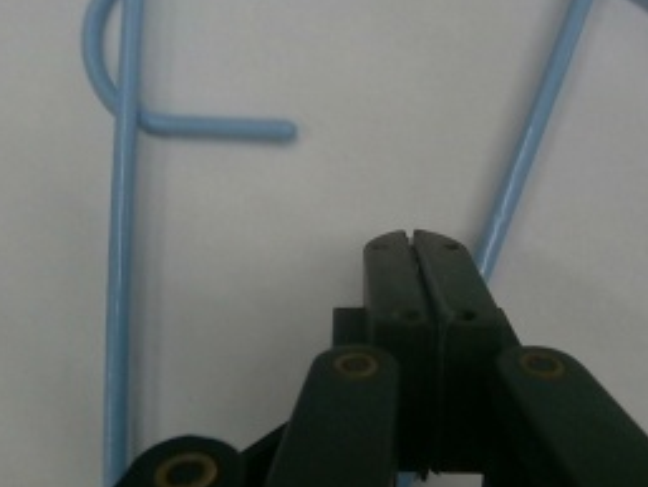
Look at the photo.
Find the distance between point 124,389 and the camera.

11.7 cm

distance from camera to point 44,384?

12.0 cm

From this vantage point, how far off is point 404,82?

12.4 cm

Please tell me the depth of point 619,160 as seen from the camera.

11.6 cm

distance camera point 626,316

11.0 cm

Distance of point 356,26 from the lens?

12.8 cm

